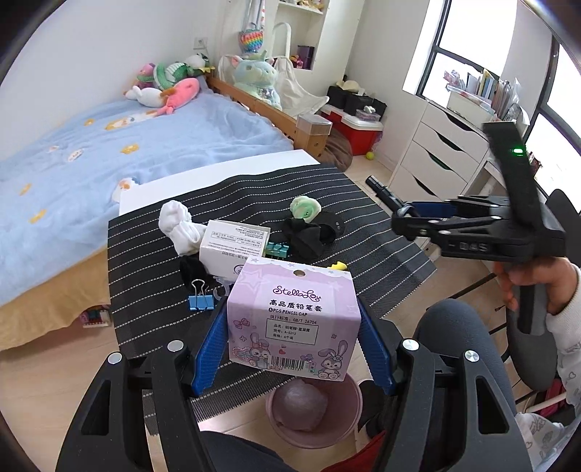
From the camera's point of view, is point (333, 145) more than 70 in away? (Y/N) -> N
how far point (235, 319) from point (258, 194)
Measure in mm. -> 263 mm
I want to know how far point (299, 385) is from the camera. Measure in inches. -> 21.7 in
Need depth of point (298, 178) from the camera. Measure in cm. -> 38.6 cm
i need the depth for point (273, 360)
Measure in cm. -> 10.3 cm
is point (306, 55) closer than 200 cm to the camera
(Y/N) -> Y
